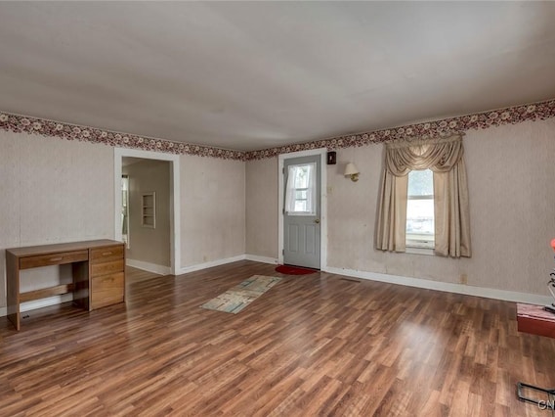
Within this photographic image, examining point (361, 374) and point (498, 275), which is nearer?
point (361, 374)

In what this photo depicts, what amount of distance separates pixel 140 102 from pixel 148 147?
1857mm

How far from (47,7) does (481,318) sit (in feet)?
15.0

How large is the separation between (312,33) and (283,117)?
6.44 ft

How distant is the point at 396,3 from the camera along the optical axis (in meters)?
1.71

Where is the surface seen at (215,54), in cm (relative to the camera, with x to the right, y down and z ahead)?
(-47, -114, 220)

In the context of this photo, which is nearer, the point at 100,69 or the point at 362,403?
the point at 362,403

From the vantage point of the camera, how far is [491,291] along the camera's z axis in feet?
13.3

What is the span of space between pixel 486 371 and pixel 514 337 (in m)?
0.89

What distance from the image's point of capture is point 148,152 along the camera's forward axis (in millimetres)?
4904

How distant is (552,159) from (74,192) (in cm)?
606

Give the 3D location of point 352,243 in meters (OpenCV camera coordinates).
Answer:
(1.28, 0.60, 5.21)

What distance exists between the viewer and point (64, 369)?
2.25 meters

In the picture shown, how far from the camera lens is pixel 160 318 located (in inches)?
129

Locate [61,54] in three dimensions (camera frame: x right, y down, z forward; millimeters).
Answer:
(-1587, -1126, 2115)

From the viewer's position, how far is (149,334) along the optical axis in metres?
2.88

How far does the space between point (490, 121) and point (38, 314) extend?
6.10 m

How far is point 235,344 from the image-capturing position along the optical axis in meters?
2.71

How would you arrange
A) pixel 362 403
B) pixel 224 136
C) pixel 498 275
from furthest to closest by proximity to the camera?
pixel 224 136, pixel 498 275, pixel 362 403

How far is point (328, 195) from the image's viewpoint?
546 cm

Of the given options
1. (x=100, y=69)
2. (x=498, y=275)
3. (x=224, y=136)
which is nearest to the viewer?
(x=100, y=69)

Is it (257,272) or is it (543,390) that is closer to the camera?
(543,390)

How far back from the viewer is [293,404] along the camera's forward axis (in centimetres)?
191
